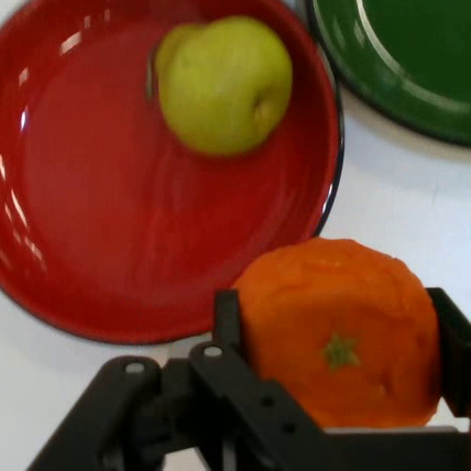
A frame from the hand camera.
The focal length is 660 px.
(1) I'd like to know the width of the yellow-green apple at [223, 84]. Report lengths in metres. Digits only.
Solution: 0.078
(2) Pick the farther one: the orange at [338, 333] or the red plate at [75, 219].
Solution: red plate
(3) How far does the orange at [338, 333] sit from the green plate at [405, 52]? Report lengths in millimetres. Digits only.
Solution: 296
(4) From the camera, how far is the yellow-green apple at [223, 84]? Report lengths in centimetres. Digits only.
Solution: 36.1
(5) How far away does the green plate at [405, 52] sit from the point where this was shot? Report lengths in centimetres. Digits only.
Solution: 40.7
